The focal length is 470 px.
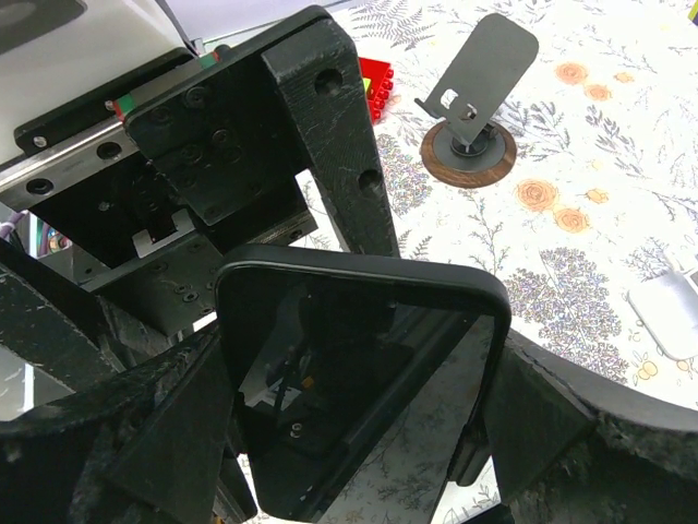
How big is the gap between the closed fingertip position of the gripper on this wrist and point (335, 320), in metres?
0.038

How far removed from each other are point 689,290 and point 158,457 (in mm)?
412

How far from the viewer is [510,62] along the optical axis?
0.383 m

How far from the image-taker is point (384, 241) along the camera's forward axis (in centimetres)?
15.2

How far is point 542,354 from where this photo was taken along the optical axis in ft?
0.343

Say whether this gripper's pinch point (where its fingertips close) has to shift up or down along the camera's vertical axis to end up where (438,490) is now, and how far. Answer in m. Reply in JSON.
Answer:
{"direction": "down", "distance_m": 0.052}

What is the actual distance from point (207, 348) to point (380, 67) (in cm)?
46.0

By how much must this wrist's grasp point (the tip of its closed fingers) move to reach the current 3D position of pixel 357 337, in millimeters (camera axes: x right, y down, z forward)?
(-1, -2, -35)

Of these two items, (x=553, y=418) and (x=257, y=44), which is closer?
(x=553, y=418)

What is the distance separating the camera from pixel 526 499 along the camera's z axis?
0.330 ft

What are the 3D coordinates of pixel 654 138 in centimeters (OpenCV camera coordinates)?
(30.4, -12.3, 45.8)

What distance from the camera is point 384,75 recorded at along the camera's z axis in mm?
501

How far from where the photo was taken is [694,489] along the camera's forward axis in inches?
2.03

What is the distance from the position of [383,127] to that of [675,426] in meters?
0.479

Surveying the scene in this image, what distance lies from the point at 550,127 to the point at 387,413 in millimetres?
443

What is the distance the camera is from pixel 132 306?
0.167 meters

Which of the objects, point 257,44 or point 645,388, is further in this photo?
point 645,388

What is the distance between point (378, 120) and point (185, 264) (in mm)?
393

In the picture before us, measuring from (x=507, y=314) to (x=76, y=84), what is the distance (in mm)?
118

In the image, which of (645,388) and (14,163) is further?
(645,388)

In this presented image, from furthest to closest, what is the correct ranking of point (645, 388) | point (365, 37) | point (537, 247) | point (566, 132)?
point (365, 37) > point (566, 132) > point (537, 247) > point (645, 388)

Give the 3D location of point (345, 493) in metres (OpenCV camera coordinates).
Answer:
(-0.001, 0.074, 0.149)

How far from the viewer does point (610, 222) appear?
16.35 inches

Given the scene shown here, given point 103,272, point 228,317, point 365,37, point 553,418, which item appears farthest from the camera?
point 365,37

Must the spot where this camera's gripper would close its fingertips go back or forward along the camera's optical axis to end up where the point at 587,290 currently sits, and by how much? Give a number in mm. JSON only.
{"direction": "forward", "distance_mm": 235}

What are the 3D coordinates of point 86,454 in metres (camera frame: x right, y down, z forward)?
(-0.036, 0.027, 0.065)

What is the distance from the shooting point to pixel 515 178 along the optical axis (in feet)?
1.487
